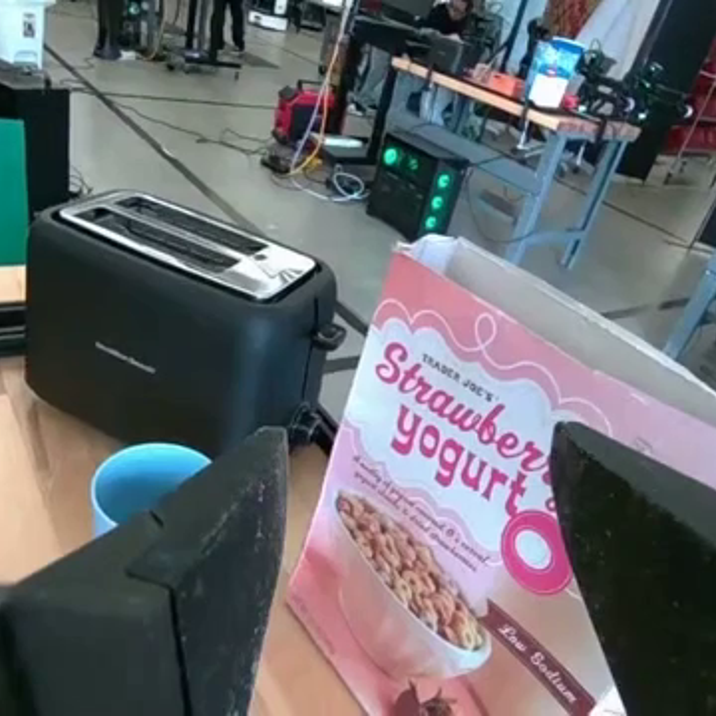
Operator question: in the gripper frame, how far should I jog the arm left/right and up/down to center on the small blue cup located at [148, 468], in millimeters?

Left by 139 millimeters; down by 160 millimeters.

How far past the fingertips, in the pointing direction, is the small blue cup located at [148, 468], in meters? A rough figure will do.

0.27 meters.

